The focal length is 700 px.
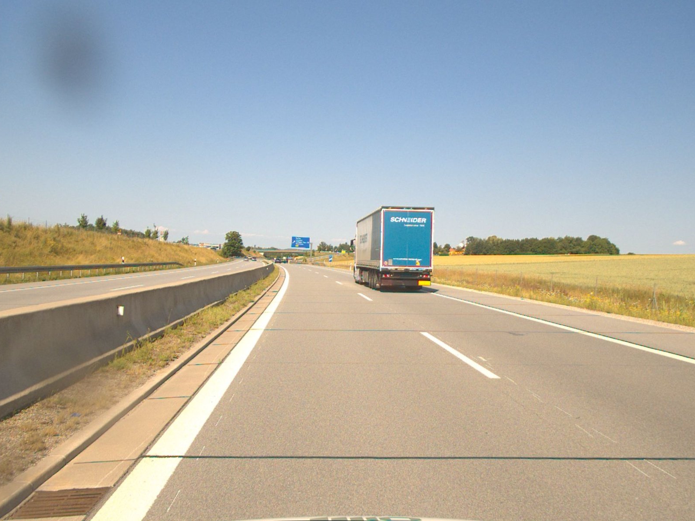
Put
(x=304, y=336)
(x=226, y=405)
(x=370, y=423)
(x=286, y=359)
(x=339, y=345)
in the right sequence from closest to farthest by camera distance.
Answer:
1. (x=370, y=423)
2. (x=226, y=405)
3. (x=286, y=359)
4. (x=339, y=345)
5. (x=304, y=336)

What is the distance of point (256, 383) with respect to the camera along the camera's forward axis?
28.8ft

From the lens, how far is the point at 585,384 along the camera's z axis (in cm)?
891

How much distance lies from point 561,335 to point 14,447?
38.6 feet

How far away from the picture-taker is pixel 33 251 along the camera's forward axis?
52275mm

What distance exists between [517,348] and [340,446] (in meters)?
7.44

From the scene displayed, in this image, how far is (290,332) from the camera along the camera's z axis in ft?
48.1

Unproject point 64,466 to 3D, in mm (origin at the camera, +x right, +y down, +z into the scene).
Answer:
(-2157, 1494, 5292)

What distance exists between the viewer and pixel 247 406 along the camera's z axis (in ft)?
24.2

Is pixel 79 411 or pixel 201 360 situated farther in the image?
pixel 201 360

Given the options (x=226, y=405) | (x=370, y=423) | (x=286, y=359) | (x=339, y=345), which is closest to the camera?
(x=370, y=423)

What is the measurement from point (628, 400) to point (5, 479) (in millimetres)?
6358

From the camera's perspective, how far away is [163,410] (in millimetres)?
7203

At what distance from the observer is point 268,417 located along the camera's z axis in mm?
6911

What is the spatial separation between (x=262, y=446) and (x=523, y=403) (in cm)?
319

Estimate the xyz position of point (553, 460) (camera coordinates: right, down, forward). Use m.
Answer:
(1.57, 1.46, 5.40)

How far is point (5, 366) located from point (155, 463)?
2313mm

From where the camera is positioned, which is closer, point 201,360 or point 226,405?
point 226,405

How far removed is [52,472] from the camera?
506 centimetres

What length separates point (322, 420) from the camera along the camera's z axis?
6.85m

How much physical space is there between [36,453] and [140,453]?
2.55 ft

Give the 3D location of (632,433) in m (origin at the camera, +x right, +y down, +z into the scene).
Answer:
(2.56, 1.48, 6.39)

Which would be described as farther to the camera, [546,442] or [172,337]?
[172,337]
